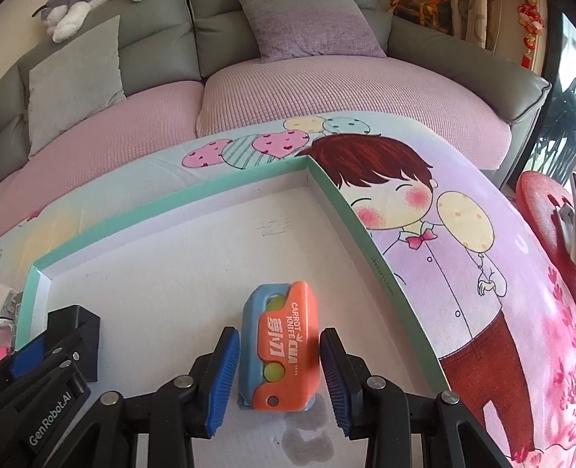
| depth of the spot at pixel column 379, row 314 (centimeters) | 14.4 |
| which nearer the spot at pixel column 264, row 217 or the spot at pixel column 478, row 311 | spot at pixel column 478, row 311 |
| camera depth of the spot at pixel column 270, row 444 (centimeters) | 10.0 |
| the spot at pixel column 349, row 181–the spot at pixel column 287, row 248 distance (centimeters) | 9.0 |
